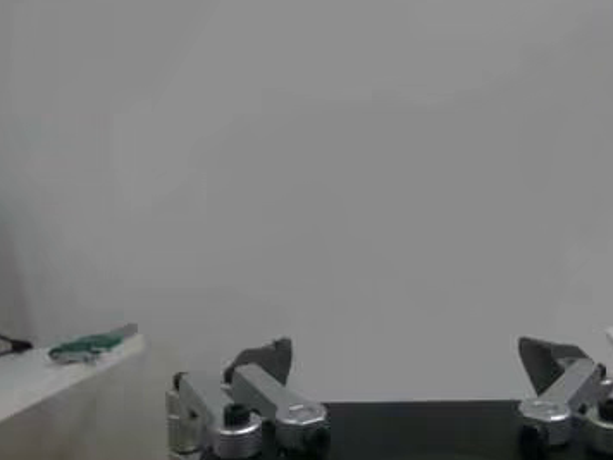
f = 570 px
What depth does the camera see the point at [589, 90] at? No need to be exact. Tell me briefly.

The camera is separated from the point at [589, 90] by 60 centimeters.

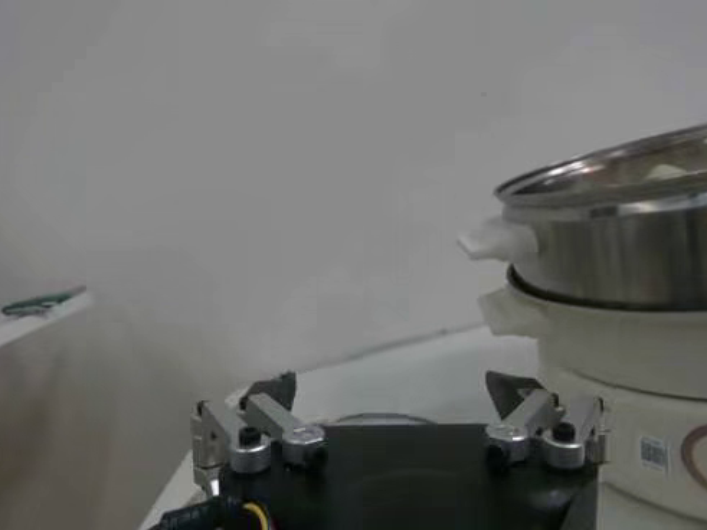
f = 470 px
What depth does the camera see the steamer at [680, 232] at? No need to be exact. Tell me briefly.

The camera is separated from the steamer at [680, 232] by 23 centimeters.

